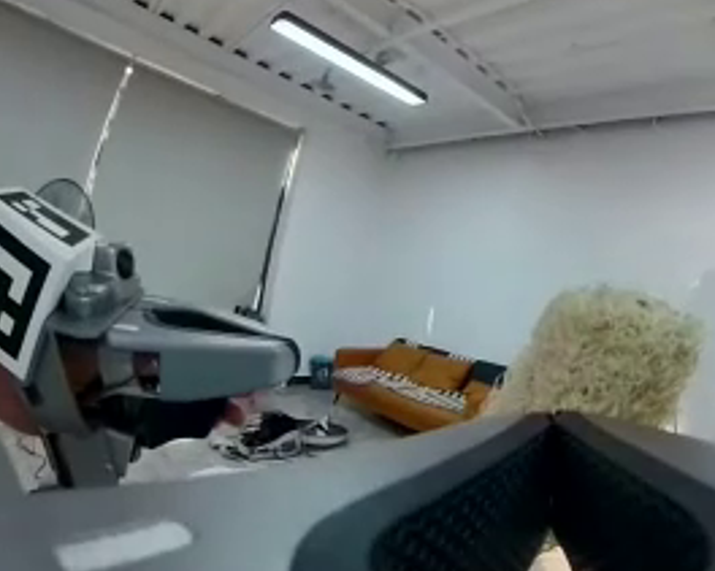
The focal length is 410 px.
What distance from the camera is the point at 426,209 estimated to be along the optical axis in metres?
4.10

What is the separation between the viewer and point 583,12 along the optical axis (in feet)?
5.44

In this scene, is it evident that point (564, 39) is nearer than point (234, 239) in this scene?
Yes

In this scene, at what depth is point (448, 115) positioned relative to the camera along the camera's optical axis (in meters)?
3.69

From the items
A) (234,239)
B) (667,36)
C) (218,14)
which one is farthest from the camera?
(234,239)

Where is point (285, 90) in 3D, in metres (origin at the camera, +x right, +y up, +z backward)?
(-0.790, 1.803, -3.928)

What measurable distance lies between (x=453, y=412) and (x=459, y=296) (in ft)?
3.76

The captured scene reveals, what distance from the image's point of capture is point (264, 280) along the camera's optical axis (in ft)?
14.49

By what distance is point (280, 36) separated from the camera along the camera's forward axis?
3021 millimetres

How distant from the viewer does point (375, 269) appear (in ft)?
15.23

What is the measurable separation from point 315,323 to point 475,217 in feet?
6.63

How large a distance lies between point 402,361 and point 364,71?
2.42 meters

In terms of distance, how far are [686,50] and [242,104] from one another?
376.5 centimetres

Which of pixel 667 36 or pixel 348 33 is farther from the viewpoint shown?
pixel 348 33

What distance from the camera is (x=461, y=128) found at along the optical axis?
3651 millimetres

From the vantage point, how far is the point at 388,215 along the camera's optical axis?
458.5 cm

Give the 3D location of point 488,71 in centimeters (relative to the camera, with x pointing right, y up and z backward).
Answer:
(84.7, 155.8, -264.4)
